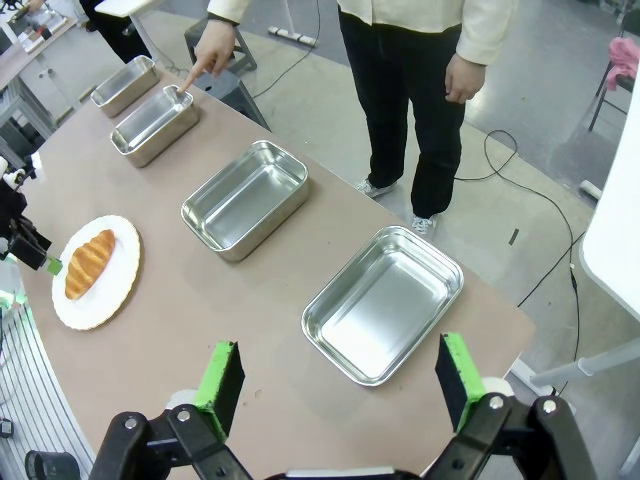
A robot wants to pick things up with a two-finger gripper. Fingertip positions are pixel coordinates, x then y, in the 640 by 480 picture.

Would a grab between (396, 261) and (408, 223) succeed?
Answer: Yes

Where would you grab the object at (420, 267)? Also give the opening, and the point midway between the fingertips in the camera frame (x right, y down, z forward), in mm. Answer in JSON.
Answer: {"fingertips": [[427, 298], [469, 312]], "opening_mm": 55, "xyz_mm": [157, 72, 422]}

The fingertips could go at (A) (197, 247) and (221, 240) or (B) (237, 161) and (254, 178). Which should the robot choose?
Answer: B

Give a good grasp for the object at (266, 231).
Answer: [[199, 252], [219, 235]]

